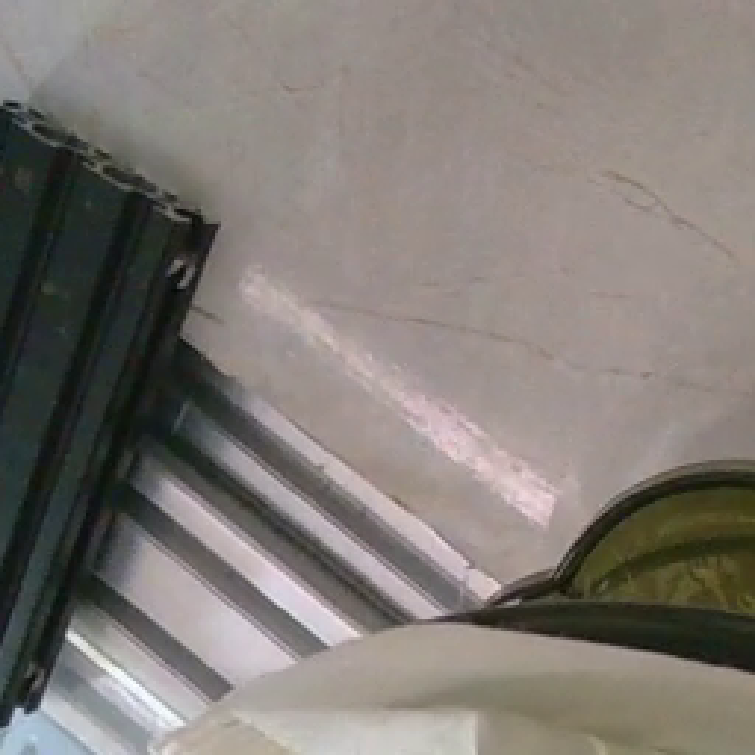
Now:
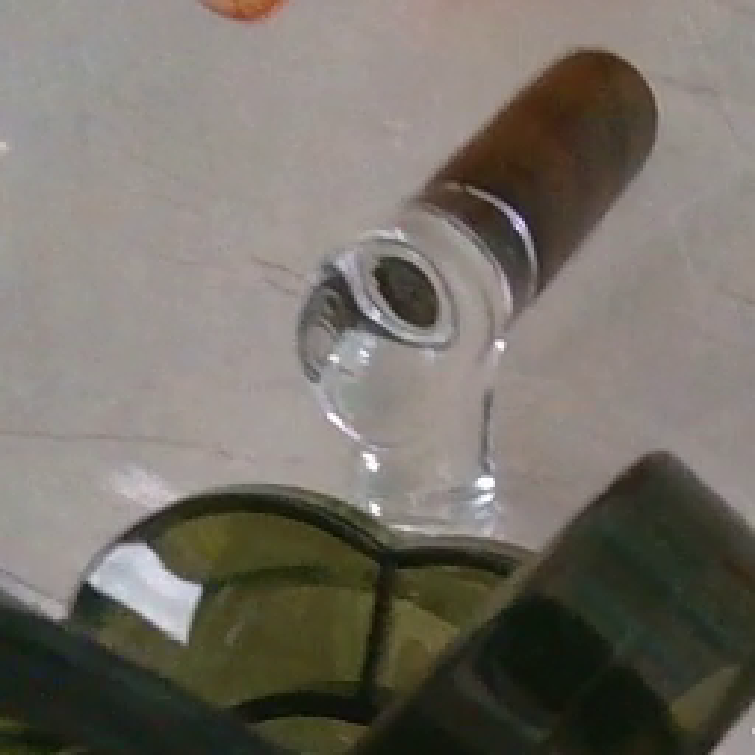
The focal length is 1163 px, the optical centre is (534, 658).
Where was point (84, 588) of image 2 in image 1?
[582, 530]
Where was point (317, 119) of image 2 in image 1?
[698, 40]
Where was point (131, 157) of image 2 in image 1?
[501, 53]
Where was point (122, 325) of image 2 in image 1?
[464, 218]
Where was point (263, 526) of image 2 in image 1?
out of view
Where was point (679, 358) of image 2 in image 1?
out of view
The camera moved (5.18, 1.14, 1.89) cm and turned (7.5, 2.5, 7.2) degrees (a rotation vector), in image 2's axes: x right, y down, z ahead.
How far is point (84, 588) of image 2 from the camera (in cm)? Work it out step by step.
In image 1: (582, 530)
Lens distortion: small
Corrected for the turn = (582, 530) rotated by (-7.5, -2.5, -7.2) degrees = (524, 681)
Disparity in x = 524 - 84 = 440 px
Pixels from centre = 524 - 534 = -10 px
Depth = (focal length × move right - pixels from centre × move ahead) / disparity = (1163 × 5.18 - (-10) × 1.89) / 440 = (6024.34 - (-18.9)) / 440 = 6043.24 / 440 = 13.7 cm
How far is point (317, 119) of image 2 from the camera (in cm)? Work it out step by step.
In image 1: (698, 40)
Lens distortion: small
Corrected for the turn = (698, 40) rotated by (-7.5, -2.5, -7.2) degrees = (574, 214)
Disparity in x = 574 - 317 = 257 px
Pixels from centre = 574 - 534 = 40 px
Depth = (focal length × move right - pixels from centre × move ahead) / disparity = (1163 × 5.18 - 40 × 1.89) / 257 = (6024.34 - 75.6) / 257 = 5948.74 / 257 = 23.1 cm
